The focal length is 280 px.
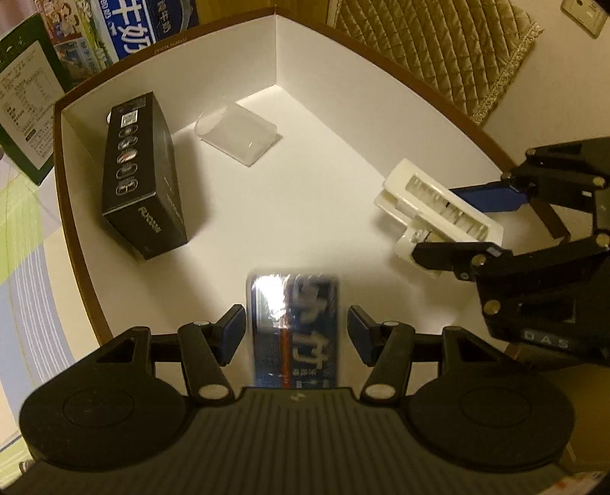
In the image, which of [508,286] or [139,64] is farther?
[139,64]

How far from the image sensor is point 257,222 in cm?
24.6

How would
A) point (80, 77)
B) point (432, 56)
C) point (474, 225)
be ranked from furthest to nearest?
1. point (432, 56)
2. point (80, 77)
3. point (474, 225)

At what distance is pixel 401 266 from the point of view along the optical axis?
0.23 m

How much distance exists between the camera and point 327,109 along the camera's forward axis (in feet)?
0.92

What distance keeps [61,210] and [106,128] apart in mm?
152

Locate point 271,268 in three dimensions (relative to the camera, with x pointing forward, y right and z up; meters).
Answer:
(0.231, -0.022, -0.021)

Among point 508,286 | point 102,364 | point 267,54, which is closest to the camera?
point 102,364

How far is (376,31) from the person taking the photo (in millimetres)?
474

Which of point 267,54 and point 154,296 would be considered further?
point 267,54

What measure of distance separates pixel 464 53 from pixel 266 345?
22.10 inches

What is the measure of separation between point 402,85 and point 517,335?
189mm

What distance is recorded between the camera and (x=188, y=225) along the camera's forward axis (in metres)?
0.24

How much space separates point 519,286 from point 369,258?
152 mm

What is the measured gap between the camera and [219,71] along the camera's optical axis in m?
0.26

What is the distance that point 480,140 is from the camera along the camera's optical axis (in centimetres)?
15.7

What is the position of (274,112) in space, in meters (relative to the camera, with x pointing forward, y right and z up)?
(0.303, -0.028, 0.149)

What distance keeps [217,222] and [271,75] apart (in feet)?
0.67

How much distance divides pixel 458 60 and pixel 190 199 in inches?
20.51

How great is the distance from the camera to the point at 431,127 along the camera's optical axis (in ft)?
0.61

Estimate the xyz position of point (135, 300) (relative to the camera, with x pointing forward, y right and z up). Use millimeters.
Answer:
(160, -106, -38)

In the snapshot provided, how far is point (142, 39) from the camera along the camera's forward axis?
0.813 feet

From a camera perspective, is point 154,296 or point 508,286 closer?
point 508,286
